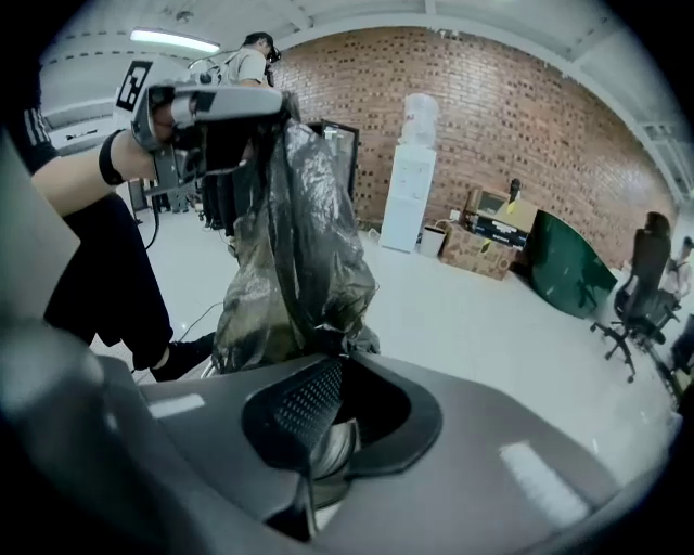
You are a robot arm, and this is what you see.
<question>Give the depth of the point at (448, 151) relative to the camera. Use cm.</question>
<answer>116.2 cm</answer>
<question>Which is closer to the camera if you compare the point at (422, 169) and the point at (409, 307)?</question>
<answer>the point at (409, 307)</answer>
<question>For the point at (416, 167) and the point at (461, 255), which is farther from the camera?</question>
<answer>the point at (461, 255)</answer>
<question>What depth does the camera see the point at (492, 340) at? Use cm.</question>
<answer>58.4 cm</answer>
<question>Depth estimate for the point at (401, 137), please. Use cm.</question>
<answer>104.8 cm</answer>
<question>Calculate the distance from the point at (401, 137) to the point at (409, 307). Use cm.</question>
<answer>128.9 cm</answer>
